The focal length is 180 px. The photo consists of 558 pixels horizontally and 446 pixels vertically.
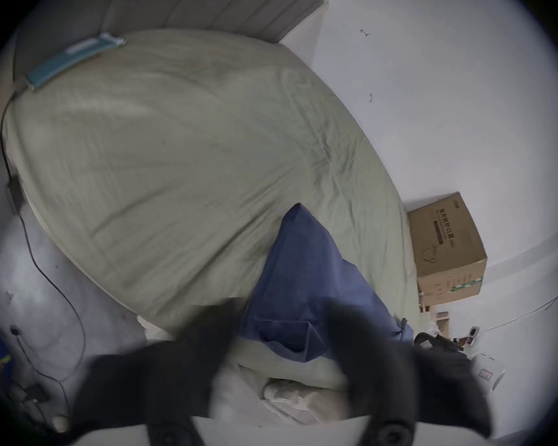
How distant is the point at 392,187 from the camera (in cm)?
102.1

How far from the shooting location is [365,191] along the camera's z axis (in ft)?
1.65

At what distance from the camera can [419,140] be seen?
0.86 meters

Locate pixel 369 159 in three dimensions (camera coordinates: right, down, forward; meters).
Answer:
(0.399, -0.283, 0.722)

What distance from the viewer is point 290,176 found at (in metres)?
0.26

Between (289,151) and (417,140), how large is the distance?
1111mm

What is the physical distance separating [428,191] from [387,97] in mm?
750

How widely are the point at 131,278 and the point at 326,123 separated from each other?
0.55 m

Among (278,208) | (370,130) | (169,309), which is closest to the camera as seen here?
(169,309)

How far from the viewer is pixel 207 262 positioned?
0.14 m

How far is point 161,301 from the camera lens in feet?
0.33

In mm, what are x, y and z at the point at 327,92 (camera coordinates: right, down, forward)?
(229, -619, 712)

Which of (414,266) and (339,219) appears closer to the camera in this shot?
(339,219)

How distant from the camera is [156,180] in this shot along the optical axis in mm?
127

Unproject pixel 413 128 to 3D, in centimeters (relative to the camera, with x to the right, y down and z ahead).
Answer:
(81.7, -57.7, 82.5)

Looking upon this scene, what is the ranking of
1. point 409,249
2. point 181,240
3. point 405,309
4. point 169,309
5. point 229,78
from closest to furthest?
point 169,309
point 181,240
point 229,78
point 405,309
point 409,249

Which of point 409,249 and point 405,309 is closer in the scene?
point 405,309

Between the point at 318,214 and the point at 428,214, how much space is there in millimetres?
1350

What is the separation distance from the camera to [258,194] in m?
0.20

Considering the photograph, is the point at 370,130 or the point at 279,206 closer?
the point at 279,206

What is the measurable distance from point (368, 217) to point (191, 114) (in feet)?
1.47

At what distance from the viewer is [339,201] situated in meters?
0.34

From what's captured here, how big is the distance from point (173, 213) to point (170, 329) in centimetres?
8.7
